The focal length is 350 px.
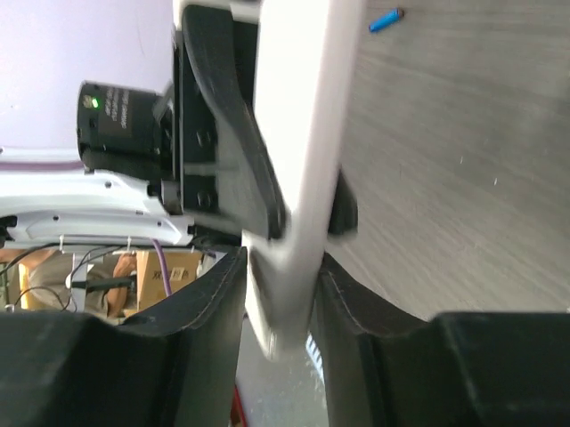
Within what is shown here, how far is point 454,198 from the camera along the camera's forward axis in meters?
0.280

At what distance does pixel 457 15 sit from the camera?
0.288 metres

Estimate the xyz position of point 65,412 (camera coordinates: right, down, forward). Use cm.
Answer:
(-2.2, 2.0, 3.4)

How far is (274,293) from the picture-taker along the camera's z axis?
0.122m

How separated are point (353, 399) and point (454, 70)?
11.61 inches

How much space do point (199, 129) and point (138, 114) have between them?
8.6 cm

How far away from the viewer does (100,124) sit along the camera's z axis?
22.1 centimetres

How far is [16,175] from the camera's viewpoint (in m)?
0.303

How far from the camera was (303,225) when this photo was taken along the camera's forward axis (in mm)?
109

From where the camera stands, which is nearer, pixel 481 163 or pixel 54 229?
pixel 481 163

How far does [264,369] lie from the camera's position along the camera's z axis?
22.20 inches

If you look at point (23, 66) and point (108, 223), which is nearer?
point (108, 223)

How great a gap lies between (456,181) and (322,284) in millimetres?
214

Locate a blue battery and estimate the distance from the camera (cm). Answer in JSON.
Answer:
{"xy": [385, 20], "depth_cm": 35.2}

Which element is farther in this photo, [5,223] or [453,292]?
[5,223]

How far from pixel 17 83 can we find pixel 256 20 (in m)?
0.594

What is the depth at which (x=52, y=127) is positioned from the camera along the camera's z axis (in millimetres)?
620

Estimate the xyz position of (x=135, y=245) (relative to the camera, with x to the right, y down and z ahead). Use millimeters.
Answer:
(-311, 66, 717)
